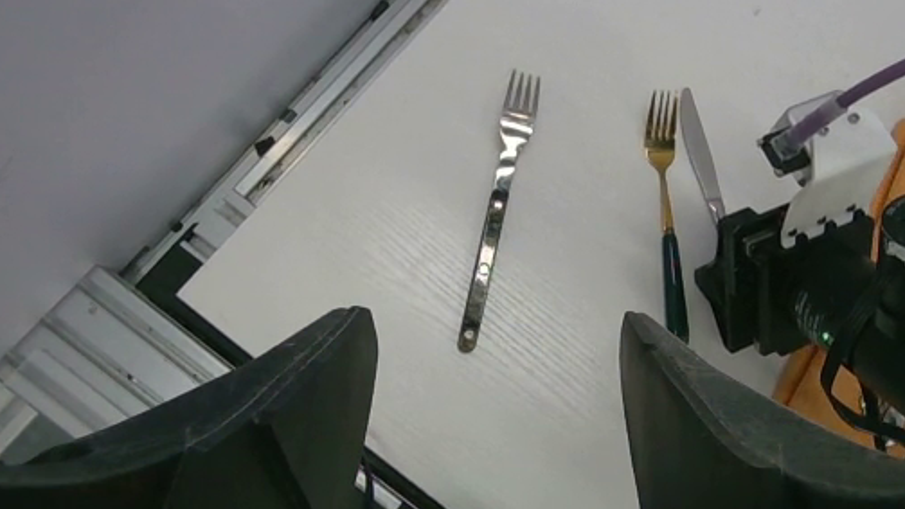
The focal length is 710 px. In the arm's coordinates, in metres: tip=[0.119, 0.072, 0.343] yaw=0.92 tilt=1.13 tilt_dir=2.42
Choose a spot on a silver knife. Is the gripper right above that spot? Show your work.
Silver knife: pixel (698, 151)
Going straight down, the gripper lands at: (448, 381)
Gap right in the image ≈ 0.187 m
Gap up in the image ≈ 0.175 m
Image right, in the arm's axes = (cos(yaw), sin(yaw)) = (cos(0.92), sin(0.92)) = (0.606, 0.796)
Image up, in the arm's axes = (-sin(yaw), cos(yaw)) = (-0.796, 0.606)
Move = gap right × image right + gap up × image up = 0.187 × (0.606, 0.796) + 0.175 × (-0.796, 0.606) = (-0.026, 0.255) m
Target = tip + move = (0.119, 0.072) + (-0.026, 0.255) = (0.093, 0.327) m
Distance to move = √((-0.026)² + 0.255²) = 0.256 m
Lined up (within 0.02 m)? 0.256 ≥ 0.02, so no
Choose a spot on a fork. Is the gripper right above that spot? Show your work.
Fork: pixel (519, 112)
Going straight down, the gripper lands at: (448, 381)
Gap right in the image ≈ 0.046 m
Gap up in the image ≈ 0.196 m
Image right, in the arm's axes = (cos(yaw), sin(yaw)) = (cos(0.92), sin(0.92)) = (0.606, 0.796)
Image up, in the arm's axes = (-sin(yaw), cos(yaw)) = (-0.796, 0.606)
Move = gap right × image right + gap up × image up = 0.046 × (0.606, 0.796) + 0.196 × (-0.796, 0.606) = (-0.128, 0.155) m
Target = tip + move = (0.119, 0.072) + (-0.128, 0.155) = (-0.009, 0.227) m
Distance to move = √((-0.128)² + 0.155²) = 0.201 m
Lined up (within 0.02 m)? 0.201 ≥ 0.02, so no
